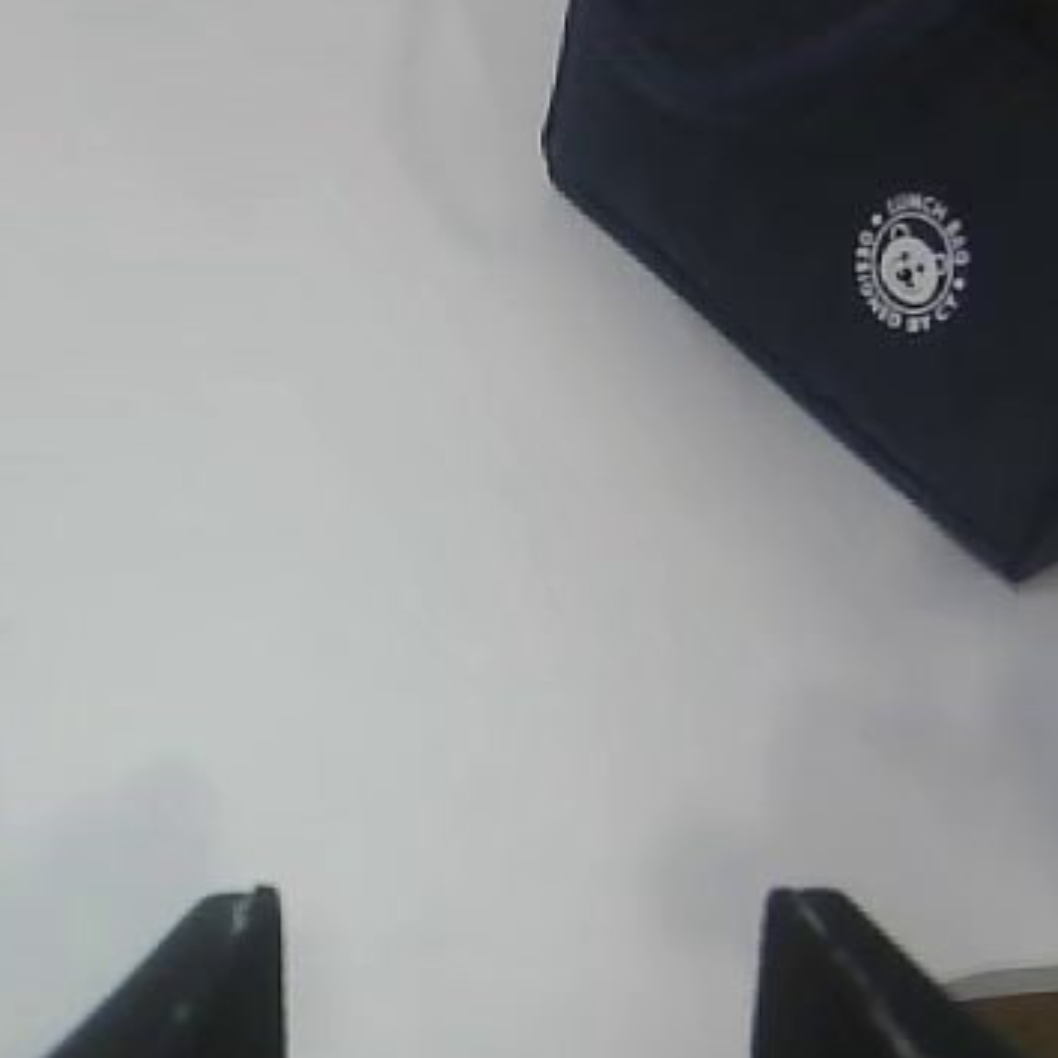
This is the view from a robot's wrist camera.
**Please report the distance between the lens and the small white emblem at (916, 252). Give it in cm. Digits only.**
33.5

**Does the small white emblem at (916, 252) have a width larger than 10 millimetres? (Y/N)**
Y

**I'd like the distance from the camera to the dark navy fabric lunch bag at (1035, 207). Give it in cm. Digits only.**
30.6

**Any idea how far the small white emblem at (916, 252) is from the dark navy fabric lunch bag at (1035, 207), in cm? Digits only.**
3.4

